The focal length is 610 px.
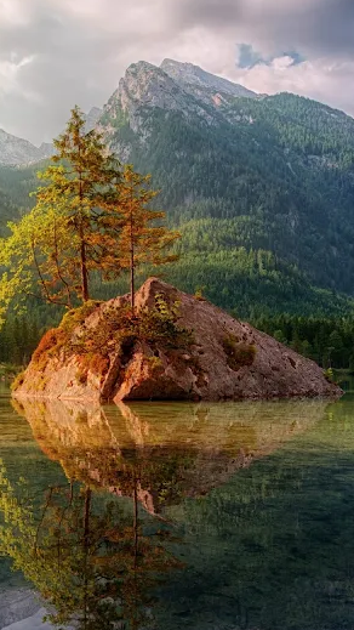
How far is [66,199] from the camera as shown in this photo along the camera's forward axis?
107ft

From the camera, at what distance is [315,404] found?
26.3 m

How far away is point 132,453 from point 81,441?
84.7 inches

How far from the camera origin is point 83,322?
31.2 m

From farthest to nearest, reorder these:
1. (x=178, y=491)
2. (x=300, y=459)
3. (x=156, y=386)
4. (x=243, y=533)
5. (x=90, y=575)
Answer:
1. (x=156, y=386)
2. (x=300, y=459)
3. (x=178, y=491)
4. (x=243, y=533)
5. (x=90, y=575)

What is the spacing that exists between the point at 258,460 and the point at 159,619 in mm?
6699

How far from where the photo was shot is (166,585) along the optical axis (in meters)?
4.66

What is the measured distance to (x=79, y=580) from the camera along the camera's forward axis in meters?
4.71

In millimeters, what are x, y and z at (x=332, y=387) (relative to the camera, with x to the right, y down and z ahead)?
(8979, 4197, 34979)

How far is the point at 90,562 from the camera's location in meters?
5.11

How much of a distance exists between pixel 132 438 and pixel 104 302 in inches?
749

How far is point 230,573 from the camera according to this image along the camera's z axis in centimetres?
500

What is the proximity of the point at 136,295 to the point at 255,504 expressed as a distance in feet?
78.6

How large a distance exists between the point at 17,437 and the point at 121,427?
9.32ft

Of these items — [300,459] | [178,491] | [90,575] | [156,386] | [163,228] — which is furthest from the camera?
[163,228]

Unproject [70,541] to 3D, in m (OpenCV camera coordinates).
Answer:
(-1.01, 2.17, 5.72)

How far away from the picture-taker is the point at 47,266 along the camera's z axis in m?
33.6

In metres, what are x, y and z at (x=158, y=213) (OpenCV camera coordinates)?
(-0.97, -5.24, 31.34)

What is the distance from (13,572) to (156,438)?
28.3 ft

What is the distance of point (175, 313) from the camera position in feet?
96.0

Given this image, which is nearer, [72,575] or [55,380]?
[72,575]

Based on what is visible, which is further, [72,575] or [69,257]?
[69,257]

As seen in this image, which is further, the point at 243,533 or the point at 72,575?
the point at 243,533
